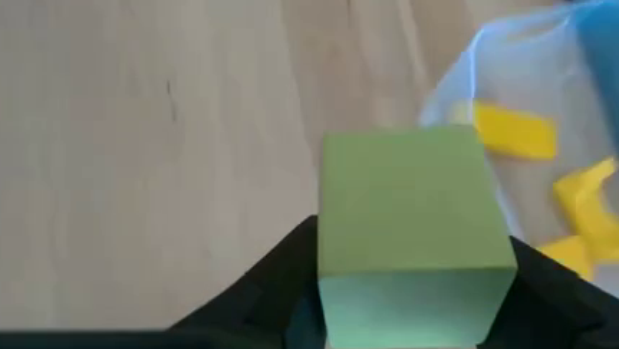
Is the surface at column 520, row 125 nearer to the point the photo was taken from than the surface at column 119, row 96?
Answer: No
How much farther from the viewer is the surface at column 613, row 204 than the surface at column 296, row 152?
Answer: Around 4.5 cm
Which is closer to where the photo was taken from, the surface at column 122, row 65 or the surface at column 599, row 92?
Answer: The surface at column 122, row 65
